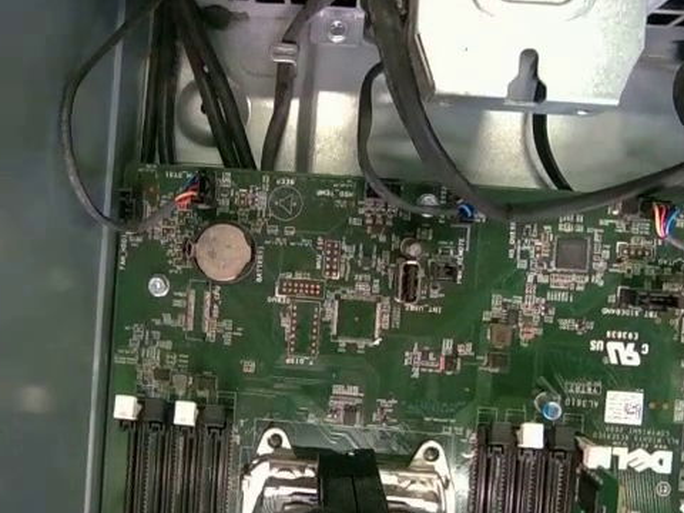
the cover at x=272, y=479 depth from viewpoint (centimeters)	17.9
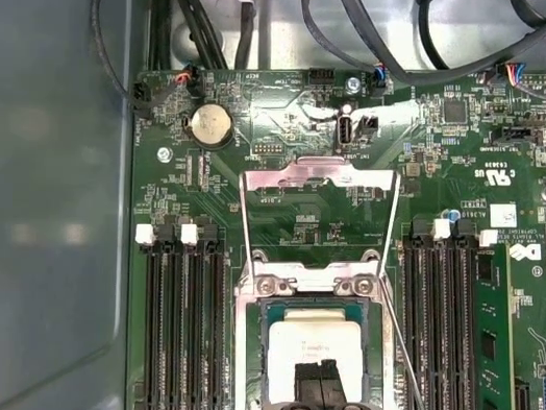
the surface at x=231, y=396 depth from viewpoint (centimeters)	19.5
